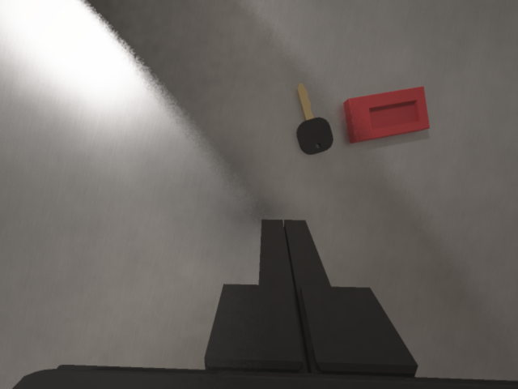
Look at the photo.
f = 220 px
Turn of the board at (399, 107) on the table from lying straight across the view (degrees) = 11
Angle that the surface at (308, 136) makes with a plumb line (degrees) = 90
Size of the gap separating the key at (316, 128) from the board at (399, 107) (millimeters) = 14
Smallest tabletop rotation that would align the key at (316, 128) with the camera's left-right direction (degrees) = 73
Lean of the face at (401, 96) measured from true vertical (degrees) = 90
